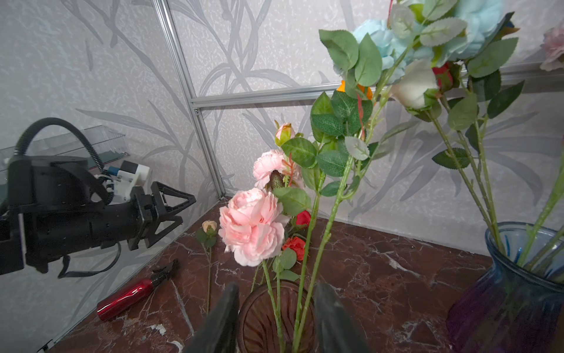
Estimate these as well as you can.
What is the true 3D distance from the red spray bottle @ (131, 293) to the brown ribbed vase @ (265, 321)? ~44.5 centimeters
If I'm looking through this camera, how far away is the peach rose @ (209, 227)? ~68.3 centimeters
What's the depth of the spot at (151, 118) in this frame? ~68.4 centimeters
I'd like the distance from the camera to the red spray bottle @ (131, 293). ~51.1 centimeters
what's the real distance the peach rose @ (209, 227) to the spot at (472, 304) ~65.1 centimeters
Estimate depth: the brown ribbed vase @ (265, 321). ~26.6 centimeters
closest to cam between the spot at (113, 86) and the spot at (424, 291)? the spot at (424, 291)
Depth-wise, how much farther is the spot at (202, 79) than the spot at (491, 310)? ~43.7 centimeters
